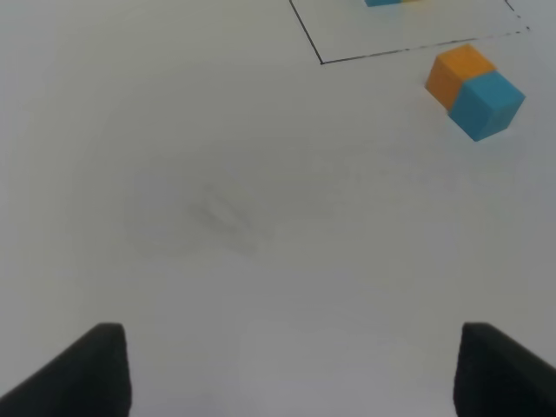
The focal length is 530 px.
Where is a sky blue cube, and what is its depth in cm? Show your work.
Pixel: (487, 103)
Endpoints: (463, 82), (507, 126)
Apparent size = √((507 − 463)² + (126 − 82)²) = 62 px
Real size ≈ 5.7 cm
Depth = focal length × real size / apparent size = 530 × 5.7 / 62 = 48.7 cm
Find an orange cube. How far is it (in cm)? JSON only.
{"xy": [460, 64], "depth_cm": 47.5}
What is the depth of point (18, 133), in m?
0.447
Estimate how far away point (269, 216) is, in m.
0.415
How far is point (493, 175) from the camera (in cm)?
45.2
